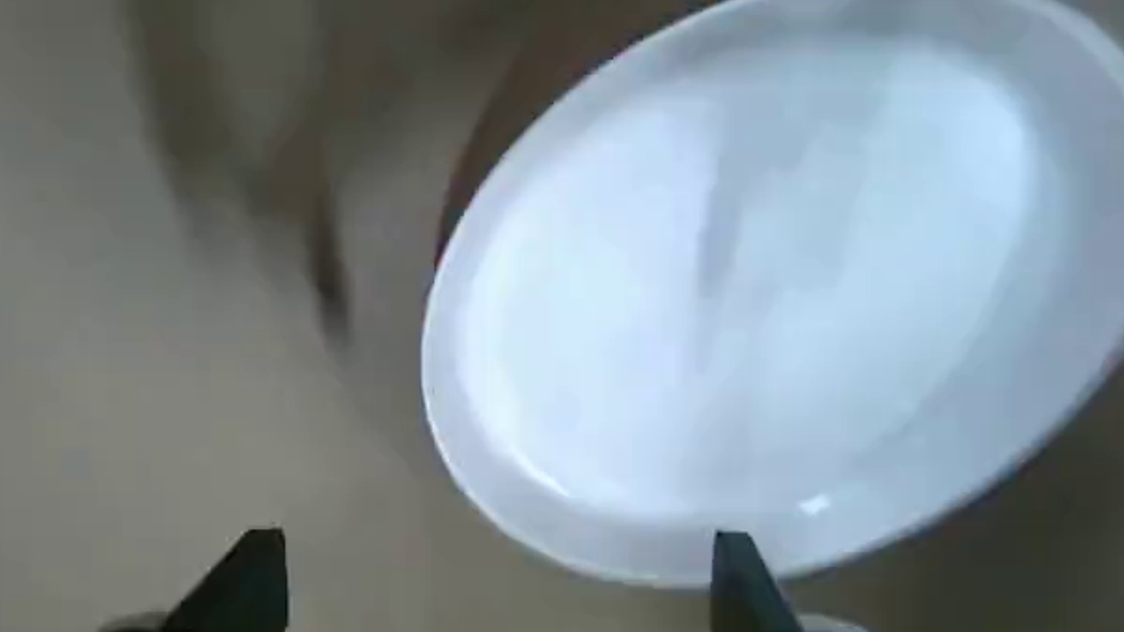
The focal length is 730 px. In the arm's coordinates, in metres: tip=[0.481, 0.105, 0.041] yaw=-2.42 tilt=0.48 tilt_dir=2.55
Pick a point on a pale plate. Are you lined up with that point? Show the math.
Pale plate: at (796, 274)
Where the gripper would land: (488, 383)
Offset right in the picture: about 0.085 m
Offset up in the picture: about 0.027 m
Picture right, in the arm's axes = (cos(yaw), sin(yaw)) = (cos(-2.42), sin(-2.42)) = (-0.751, -0.661)
Picture up, in the arm's axes = (-sin(yaw), cos(yaw)) = (0.661, -0.751)
Move = offset right * picture right + offset up * picture up = 0.085 * (-0.751, -0.661) + 0.027 * (0.661, -0.751) = (-0.046, -0.076) m
New position = tip + move = (0.481, 0.105) + (-0.046, -0.076) = (0.435, 0.029) m
Distance to move = sqrt((-0.046)^2 + (-0.076)^2) = 0.089 m
Lined up (within 0.02 m)? 0.089 >= 0.02, so no
